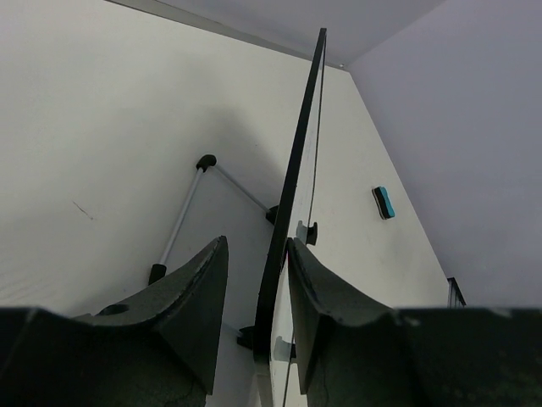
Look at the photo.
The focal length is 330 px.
Measured in 3D, the distance from the spot at (183, 113) to the spot at (477, 160) is 88.4 cm.
The distance from the camera to the spot at (443, 254) comes out to 102.8 cm.
Comparing the spot at (153, 121) and the spot at (450, 391), the smaller distance from the camera belongs to the spot at (450, 391).
The distance from the camera to the spot at (183, 113) comes out to 34.1 cm.
The spot at (477, 160) lies at roughly 92.0 cm from the camera.
